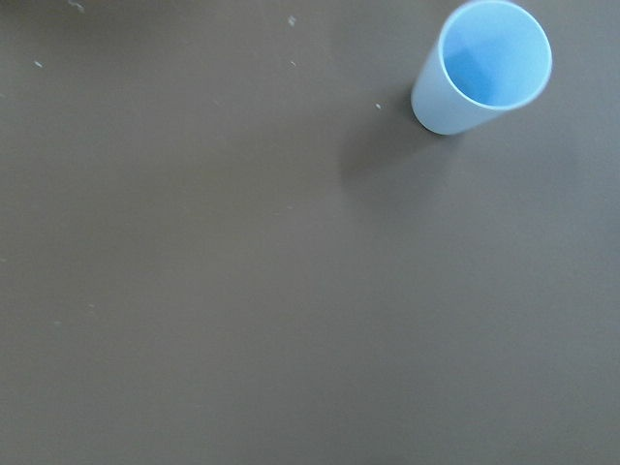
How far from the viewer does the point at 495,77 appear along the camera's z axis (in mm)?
341

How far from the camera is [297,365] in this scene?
0.341m

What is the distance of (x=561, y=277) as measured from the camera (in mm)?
371

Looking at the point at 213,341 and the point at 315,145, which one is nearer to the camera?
the point at 213,341

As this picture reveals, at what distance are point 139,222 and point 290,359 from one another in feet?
0.506

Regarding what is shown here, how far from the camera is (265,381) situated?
1.105 ft

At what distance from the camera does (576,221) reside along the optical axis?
37.9 centimetres

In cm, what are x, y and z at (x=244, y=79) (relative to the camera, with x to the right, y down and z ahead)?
(-5.3, -12.5, 36.4)

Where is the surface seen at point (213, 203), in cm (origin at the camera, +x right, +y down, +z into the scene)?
(-7.5, -2.4, 34.9)

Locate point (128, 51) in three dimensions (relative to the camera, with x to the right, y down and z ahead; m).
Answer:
(-0.145, -0.146, 0.357)

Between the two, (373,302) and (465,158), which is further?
(465,158)

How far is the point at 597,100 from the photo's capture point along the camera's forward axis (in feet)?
1.297

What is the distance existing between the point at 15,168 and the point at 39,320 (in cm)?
11.5

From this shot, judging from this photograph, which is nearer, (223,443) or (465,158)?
(223,443)

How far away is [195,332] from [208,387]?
0.042m

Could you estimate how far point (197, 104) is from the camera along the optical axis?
1.173ft

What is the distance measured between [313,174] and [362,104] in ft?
0.241

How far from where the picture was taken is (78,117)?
1.137ft

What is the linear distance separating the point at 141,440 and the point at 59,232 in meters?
0.163

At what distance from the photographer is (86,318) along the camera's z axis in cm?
32.9

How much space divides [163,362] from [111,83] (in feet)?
0.718
